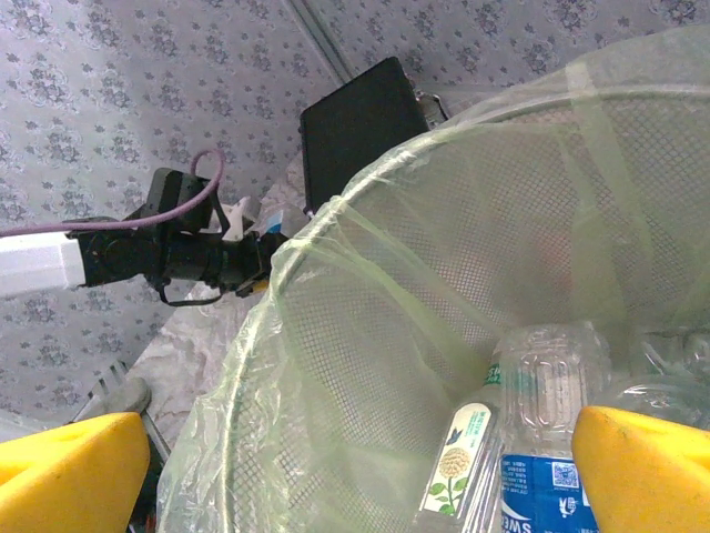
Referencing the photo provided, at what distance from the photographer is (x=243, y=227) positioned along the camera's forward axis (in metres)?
0.581

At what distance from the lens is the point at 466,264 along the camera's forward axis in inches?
11.26

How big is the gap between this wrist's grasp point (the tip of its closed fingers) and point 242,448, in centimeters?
11.7

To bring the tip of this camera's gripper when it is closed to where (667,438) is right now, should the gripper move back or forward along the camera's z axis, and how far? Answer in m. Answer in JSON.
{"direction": "back", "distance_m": 0.019}

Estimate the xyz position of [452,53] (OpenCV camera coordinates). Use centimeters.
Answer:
(15.4, -34.3, 69.3)

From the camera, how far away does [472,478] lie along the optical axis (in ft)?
0.870

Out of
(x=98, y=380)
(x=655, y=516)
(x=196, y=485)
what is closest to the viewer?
(x=655, y=516)

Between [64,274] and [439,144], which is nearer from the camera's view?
[439,144]

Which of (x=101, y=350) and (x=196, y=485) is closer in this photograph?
(x=196, y=485)

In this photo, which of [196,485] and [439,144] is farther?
[439,144]

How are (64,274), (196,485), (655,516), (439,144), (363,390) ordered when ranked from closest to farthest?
1. (655,516)
2. (196,485)
3. (439,144)
4. (363,390)
5. (64,274)

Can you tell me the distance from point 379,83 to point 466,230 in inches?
20.99

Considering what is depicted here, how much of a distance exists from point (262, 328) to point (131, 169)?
24.74 inches

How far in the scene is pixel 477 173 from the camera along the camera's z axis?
0.235m

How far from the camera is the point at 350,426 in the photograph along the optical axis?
0.827 ft

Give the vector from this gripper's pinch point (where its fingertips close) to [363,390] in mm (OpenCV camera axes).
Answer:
(3, 41, 175)

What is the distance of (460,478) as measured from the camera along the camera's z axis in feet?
0.884

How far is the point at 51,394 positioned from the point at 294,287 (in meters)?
0.750

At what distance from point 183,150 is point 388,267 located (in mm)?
630

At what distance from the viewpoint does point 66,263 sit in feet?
1.327

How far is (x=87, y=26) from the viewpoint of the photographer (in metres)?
0.625

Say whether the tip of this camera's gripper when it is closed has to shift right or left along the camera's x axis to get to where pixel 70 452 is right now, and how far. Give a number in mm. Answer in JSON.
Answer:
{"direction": "left", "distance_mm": 49}

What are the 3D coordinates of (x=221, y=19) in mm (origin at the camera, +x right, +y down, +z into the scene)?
(-232, -424, 736)

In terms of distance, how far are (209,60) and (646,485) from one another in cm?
83.8

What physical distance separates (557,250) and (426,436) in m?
0.157

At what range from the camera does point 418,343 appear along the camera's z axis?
0.309m

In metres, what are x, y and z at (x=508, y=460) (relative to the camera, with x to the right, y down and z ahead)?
(0.086, 0.109, 0.244)
